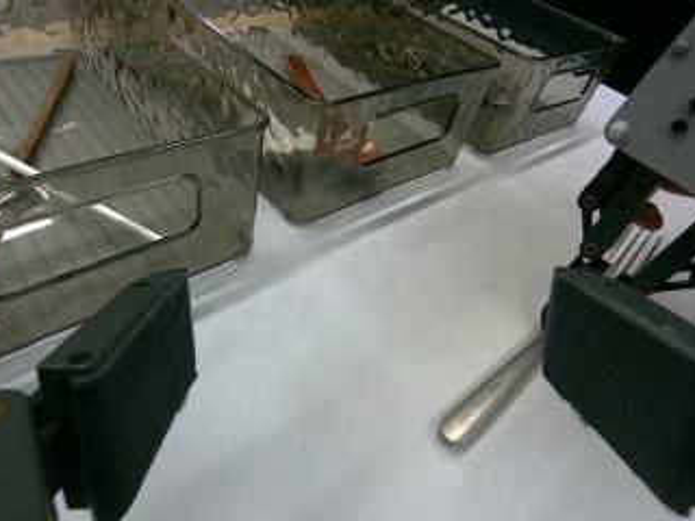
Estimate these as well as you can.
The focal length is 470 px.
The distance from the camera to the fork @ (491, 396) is 21.3 centimeters.
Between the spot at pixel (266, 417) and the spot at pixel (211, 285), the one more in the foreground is the spot at pixel (266, 417).
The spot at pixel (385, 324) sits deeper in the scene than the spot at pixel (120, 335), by 16.1 centimeters.
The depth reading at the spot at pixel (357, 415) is 19.3 centimeters.
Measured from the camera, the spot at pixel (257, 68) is 23.3 centimeters away.
